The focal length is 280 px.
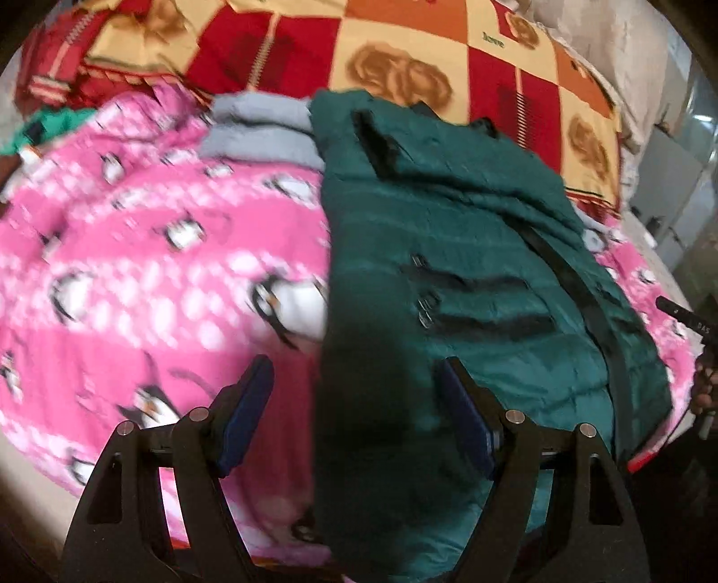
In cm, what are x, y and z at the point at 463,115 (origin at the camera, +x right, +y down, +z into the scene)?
(20.9, -34.5, 42.4)

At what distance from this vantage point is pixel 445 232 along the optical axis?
0.214 m

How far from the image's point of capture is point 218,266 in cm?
16.1

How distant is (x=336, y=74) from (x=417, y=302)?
467 millimetres

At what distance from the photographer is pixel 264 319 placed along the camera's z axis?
0.151 m

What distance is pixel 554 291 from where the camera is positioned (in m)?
0.184

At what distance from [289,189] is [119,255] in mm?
168

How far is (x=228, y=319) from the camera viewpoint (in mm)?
142

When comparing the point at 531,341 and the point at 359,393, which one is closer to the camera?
the point at 359,393

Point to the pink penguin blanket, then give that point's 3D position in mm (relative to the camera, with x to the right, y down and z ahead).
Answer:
(135,269), at (-160, -18, 153)

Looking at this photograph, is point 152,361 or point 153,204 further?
point 153,204

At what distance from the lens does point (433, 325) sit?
142mm

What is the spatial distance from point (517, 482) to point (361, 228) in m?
0.168

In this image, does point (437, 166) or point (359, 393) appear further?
point (437, 166)

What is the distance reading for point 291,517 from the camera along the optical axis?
0.344 ft

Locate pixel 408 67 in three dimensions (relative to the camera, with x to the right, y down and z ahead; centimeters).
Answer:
(9.9, -42.6, 38.5)

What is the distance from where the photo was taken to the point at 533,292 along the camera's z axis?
0.592ft

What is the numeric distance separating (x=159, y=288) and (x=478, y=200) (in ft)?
0.983
